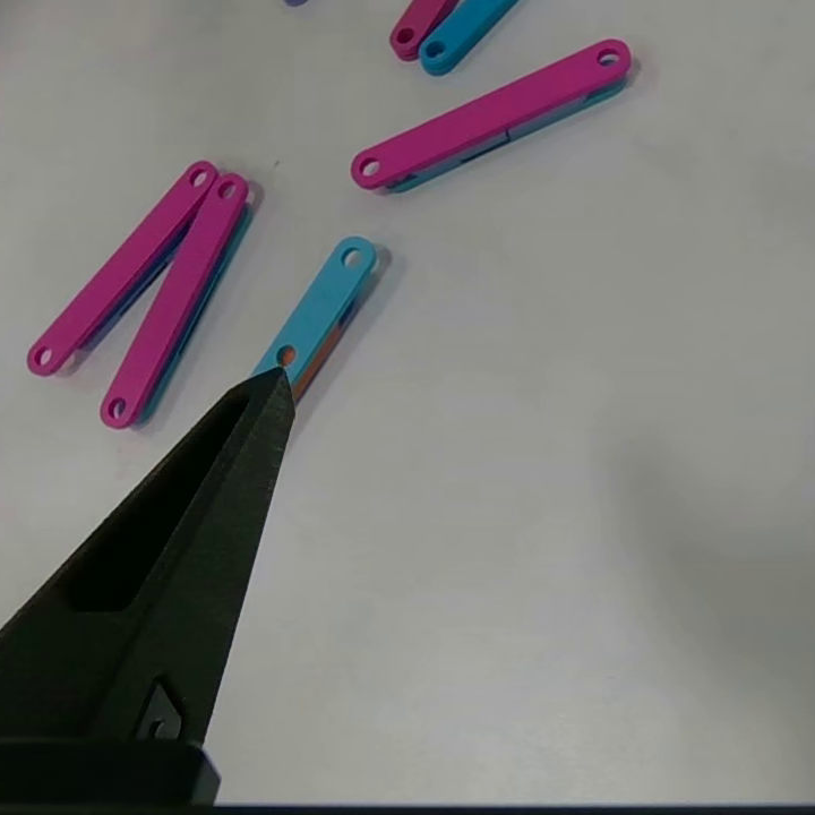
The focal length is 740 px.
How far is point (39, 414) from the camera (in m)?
0.350
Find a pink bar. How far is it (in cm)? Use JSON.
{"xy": [580, 75], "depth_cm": 30.8}
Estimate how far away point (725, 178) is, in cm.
29.2
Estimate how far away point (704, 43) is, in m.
0.313
